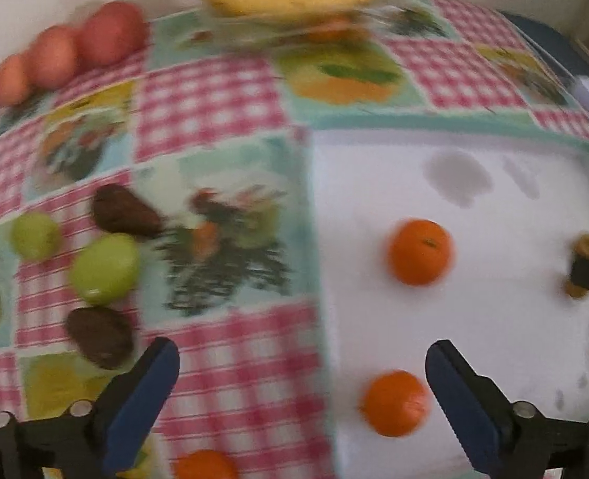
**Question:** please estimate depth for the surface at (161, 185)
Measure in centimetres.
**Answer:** About 21.8 centimetres

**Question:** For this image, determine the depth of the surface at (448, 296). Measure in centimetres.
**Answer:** About 18.5 centimetres

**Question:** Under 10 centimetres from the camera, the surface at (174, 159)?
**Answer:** No

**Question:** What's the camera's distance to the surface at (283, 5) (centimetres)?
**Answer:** About 21.6 centimetres

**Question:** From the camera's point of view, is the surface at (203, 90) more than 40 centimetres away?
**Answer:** No

